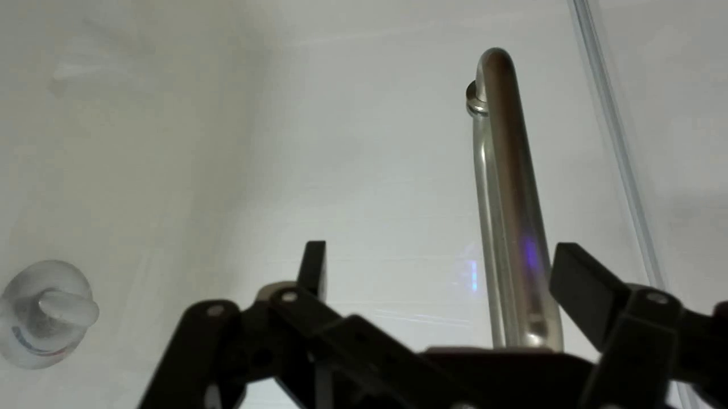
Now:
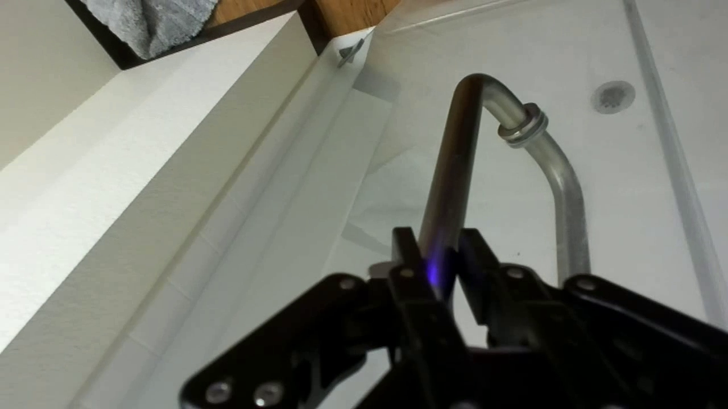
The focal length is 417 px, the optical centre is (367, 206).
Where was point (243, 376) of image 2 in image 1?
on the gripper
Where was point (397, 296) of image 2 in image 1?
on the gripper
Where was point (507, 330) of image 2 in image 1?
on the gripper
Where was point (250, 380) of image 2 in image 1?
on the gripper
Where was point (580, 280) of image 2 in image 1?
on the gripper
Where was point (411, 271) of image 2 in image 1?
on the gripper
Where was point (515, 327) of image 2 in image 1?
on the gripper
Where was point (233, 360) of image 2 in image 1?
on the gripper
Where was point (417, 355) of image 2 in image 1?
on the gripper
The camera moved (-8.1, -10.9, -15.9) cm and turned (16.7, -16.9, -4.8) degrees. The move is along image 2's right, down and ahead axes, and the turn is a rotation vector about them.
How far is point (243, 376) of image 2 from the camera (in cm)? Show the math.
In image 1: it moves with the camera, so can't triangulate
Estimated depth: about 8.7 cm
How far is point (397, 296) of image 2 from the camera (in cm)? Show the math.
In image 1: it moves with the camera, so can't triangulate
Estimated depth: about 11.3 cm
